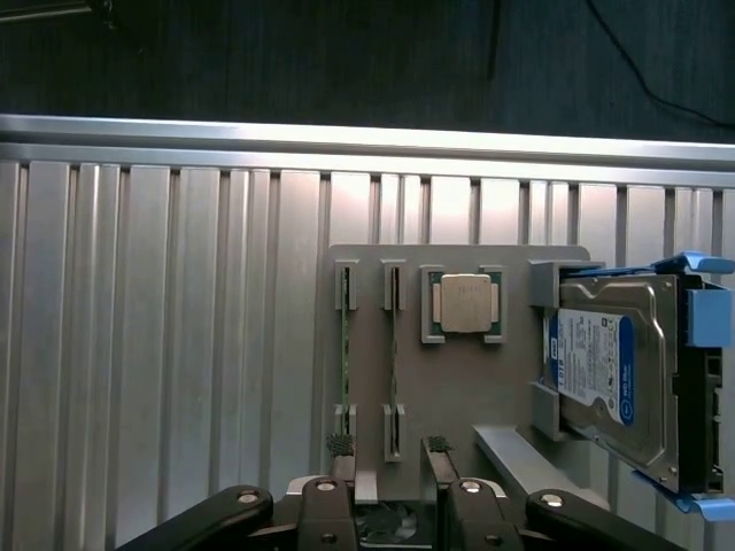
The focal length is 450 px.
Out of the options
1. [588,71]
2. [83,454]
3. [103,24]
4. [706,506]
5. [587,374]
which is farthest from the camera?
[588,71]

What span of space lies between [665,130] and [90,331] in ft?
4.818

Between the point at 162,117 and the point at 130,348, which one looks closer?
the point at 130,348

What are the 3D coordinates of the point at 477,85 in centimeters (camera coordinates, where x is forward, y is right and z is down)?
(123.1, 30.3, -53.5)

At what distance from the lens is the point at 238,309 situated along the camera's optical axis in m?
0.355

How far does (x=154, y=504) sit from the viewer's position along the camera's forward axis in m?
0.350

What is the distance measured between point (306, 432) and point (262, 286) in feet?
0.391

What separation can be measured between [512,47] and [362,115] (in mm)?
462

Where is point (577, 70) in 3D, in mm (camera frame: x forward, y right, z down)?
(1247, 586, -586)

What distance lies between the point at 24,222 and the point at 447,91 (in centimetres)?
110.5

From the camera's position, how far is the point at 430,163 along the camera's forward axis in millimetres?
361

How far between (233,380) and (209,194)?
0.485 feet

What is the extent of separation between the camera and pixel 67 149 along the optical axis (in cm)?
35.4

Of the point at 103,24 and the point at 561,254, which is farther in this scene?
the point at 103,24

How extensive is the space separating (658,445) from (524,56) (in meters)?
1.276

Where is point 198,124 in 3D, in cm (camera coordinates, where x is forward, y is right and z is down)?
(35.6, -13.3, -12.4)

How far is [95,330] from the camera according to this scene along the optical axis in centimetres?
35.2

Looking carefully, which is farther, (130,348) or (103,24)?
(103,24)

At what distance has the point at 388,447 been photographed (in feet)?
1.080

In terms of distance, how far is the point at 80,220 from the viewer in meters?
0.355

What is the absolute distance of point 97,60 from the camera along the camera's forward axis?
1186 mm

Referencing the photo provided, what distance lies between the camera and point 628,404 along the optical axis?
0.238m

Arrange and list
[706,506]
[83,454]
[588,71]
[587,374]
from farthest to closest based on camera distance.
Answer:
[588,71] → [83,454] → [587,374] → [706,506]
